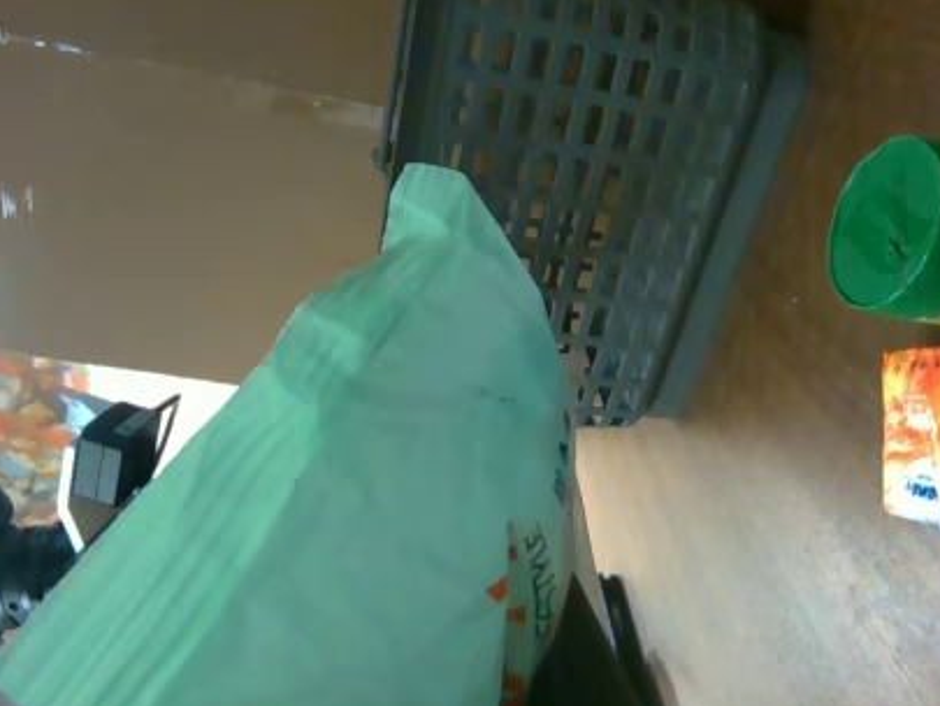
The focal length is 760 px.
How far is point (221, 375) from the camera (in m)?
1.060
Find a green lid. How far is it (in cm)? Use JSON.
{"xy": [915, 226], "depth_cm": 26.5}
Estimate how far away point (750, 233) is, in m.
0.567
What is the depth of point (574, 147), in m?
0.510
